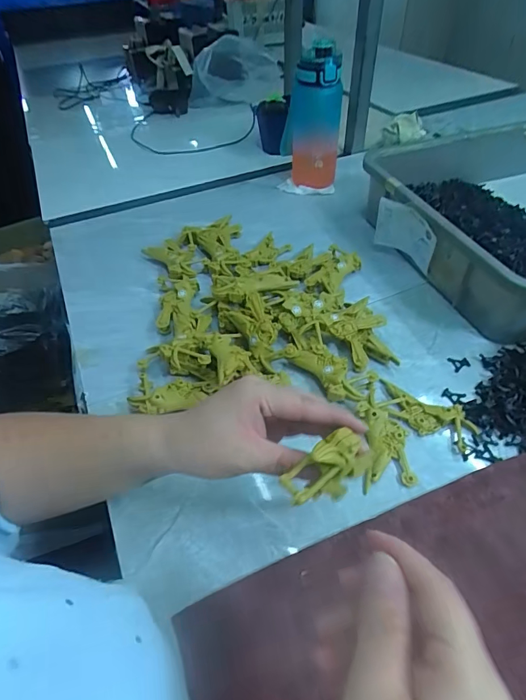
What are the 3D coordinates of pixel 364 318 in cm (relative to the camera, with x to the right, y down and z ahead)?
(12.0, -3.7, 48.4)

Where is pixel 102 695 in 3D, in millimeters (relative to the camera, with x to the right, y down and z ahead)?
(-77, 167, 199)

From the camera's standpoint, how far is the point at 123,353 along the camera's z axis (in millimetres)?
501

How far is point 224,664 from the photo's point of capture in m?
0.283

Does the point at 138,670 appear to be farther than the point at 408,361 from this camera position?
No

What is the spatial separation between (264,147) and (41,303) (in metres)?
0.549

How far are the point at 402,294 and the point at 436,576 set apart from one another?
0.433 m

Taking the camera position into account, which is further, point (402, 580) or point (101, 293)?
point (101, 293)

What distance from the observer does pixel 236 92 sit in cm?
109.9

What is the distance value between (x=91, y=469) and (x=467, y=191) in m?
0.689

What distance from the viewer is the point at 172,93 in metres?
1.131

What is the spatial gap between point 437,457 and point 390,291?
0.255 m

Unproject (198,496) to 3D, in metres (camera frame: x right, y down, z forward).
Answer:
(-0.059, 0.133, 0.374)

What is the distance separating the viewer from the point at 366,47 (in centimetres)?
73.6

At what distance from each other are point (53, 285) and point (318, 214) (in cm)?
49.3

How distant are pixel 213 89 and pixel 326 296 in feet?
2.804

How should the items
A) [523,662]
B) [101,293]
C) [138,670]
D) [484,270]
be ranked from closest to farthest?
[138,670] < [523,662] < [484,270] < [101,293]

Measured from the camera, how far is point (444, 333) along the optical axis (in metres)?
0.502

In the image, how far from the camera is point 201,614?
307 millimetres

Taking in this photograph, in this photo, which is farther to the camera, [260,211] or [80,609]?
[260,211]

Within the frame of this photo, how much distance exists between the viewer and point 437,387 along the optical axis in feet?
1.459

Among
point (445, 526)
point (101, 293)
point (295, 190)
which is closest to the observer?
point (445, 526)

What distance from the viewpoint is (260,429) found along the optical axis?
273 millimetres
